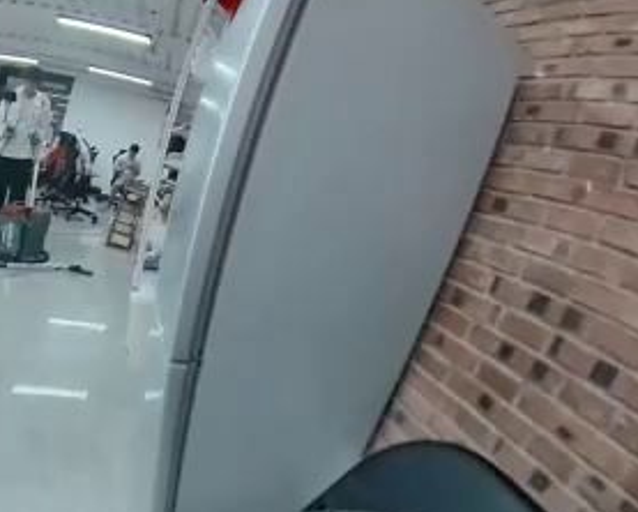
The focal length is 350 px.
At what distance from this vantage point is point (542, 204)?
66.7cm

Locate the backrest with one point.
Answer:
(461, 492)

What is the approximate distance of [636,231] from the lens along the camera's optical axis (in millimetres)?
491

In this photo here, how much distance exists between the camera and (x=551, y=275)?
0.612 metres

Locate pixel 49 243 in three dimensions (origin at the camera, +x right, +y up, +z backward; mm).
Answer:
(-2511, 235, -2862)

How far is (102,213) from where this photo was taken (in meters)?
3.362

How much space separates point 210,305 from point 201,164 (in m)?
0.226

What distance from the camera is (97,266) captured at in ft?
9.038

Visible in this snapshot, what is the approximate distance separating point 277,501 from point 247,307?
0.555m

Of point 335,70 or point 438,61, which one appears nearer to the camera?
point 335,70

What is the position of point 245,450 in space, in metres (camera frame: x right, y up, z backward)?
(-0.161, -0.408, -0.651)

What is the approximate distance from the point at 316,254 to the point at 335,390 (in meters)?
0.314

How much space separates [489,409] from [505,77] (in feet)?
2.332

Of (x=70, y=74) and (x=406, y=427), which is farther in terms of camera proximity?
(x=70, y=74)

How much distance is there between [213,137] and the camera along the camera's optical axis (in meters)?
0.521

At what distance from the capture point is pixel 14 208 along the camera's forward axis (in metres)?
2.285

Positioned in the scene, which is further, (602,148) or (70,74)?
(70,74)

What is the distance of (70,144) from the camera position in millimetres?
3083
